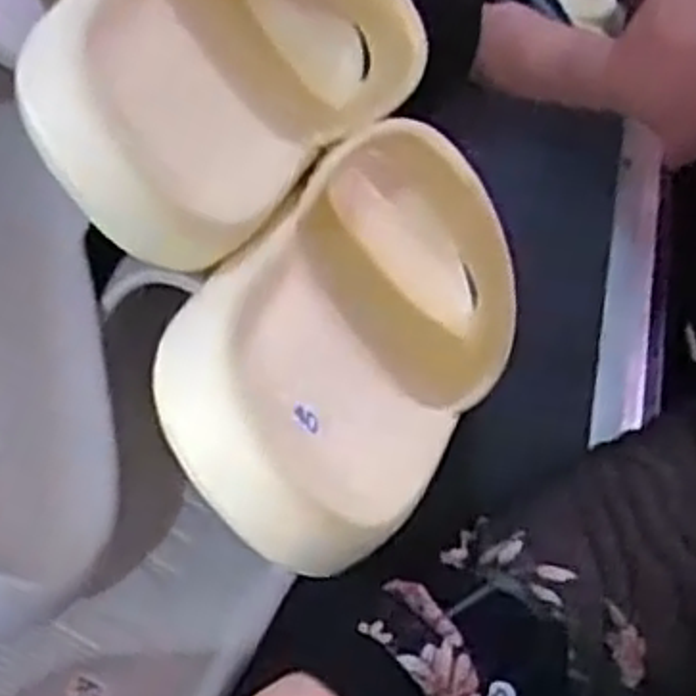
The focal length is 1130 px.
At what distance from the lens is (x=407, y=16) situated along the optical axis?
0.41m

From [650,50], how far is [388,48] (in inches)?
14.31

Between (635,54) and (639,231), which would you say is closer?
(639,231)

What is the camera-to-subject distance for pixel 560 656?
0.984 feet

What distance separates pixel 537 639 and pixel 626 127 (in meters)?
0.40

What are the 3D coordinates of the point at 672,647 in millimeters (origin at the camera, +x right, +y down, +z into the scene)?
(98, 91, 346)

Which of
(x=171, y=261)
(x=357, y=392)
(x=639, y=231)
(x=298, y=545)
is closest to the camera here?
(x=298, y=545)

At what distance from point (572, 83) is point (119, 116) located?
52.1 centimetres

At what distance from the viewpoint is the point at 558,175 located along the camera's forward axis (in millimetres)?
594

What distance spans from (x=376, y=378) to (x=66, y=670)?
5.18 inches

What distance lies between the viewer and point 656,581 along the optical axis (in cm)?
33.4

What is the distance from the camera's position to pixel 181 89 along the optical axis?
34.7 centimetres

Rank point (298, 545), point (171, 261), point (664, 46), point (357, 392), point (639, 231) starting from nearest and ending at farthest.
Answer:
point (298, 545), point (171, 261), point (357, 392), point (639, 231), point (664, 46)

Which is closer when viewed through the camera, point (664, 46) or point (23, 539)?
point (23, 539)

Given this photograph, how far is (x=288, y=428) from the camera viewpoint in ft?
0.99

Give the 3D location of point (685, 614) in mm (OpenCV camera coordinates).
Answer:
(101, 80, 341)

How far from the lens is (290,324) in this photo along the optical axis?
33.4cm

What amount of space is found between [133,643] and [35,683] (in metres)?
0.03

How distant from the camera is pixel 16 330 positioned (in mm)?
332

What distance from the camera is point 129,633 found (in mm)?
340

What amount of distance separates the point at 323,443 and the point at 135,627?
0.09 m

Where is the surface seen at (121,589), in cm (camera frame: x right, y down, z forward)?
(-7.0, 7.5, 34.8)

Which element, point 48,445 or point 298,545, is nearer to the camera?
point 298,545
